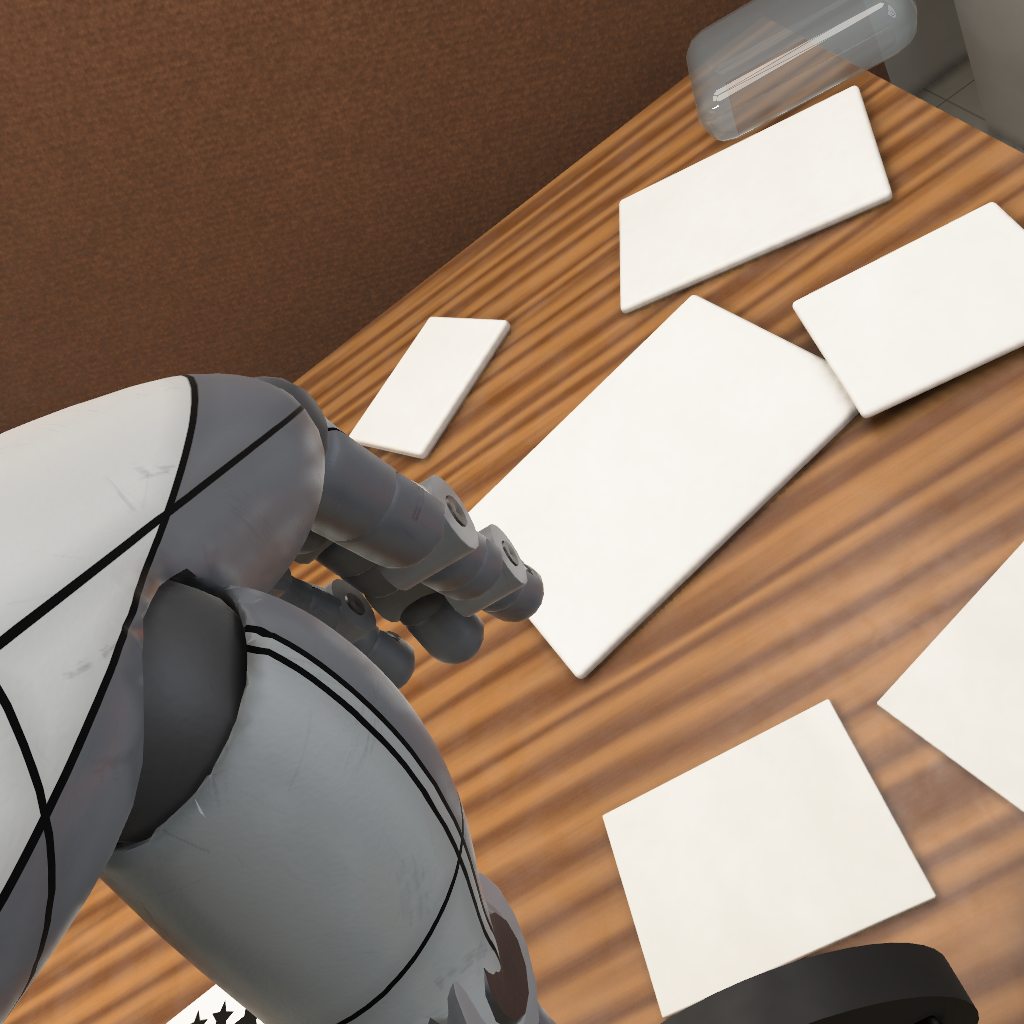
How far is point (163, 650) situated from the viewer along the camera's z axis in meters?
0.081

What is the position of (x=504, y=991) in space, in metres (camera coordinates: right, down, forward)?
(-0.001, 0.054, 0.105)

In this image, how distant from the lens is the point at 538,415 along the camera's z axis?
55.46 inches

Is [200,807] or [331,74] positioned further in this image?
[331,74]

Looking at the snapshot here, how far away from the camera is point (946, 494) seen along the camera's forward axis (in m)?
0.964

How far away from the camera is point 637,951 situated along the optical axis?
88.0cm

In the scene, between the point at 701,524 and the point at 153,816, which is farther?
the point at 701,524

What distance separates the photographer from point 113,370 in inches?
76.62

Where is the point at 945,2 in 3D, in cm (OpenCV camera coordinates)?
(108.7, -127.7, 235.5)

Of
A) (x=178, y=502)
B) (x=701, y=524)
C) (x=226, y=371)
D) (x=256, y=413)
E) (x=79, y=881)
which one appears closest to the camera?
(x=79, y=881)

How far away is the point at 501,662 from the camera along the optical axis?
117.5cm

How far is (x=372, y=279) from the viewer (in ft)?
6.451

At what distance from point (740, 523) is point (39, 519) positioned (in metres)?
1.043

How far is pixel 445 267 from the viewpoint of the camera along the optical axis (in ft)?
5.988

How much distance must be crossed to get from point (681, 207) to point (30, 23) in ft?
3.607

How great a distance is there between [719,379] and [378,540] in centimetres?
110.2

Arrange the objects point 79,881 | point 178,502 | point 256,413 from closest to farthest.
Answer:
point 79,881 → point 178,502 → point 256,413

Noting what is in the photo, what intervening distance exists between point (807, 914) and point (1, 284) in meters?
1.743

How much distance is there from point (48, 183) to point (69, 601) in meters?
1.901

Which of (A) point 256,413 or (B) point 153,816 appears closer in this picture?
(B) point 153,816

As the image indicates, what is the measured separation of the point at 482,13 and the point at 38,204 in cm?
87.7

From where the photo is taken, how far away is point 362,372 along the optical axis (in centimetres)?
177.7

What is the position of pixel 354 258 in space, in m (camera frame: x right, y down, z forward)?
(-0.323, -0.520, 1.927)
